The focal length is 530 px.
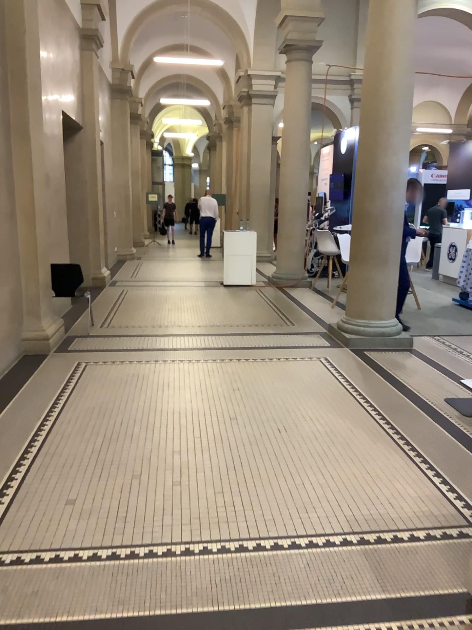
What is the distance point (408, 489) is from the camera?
2.83 metres

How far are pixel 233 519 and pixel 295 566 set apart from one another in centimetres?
41

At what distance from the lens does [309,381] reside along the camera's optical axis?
14.7ft

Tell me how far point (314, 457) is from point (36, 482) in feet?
5.17

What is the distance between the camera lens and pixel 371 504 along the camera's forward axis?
106 inches

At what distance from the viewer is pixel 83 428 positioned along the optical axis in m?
3.49

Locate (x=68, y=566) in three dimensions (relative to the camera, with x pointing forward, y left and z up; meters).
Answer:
(2.20, 0.69, -1.08)

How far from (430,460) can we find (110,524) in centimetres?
188

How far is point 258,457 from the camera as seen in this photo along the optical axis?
124 inches

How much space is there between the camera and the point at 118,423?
3.58 meters

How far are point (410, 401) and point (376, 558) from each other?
198 centimetres

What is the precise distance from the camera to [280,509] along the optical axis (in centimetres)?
263

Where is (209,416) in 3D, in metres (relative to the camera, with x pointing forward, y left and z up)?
(3.73, 0.18, -0.76)

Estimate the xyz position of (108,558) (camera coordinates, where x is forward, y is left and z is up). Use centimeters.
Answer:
(225, 54, -107)

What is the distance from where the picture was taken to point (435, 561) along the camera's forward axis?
2.27 m

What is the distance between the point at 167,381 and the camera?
4.44 metres
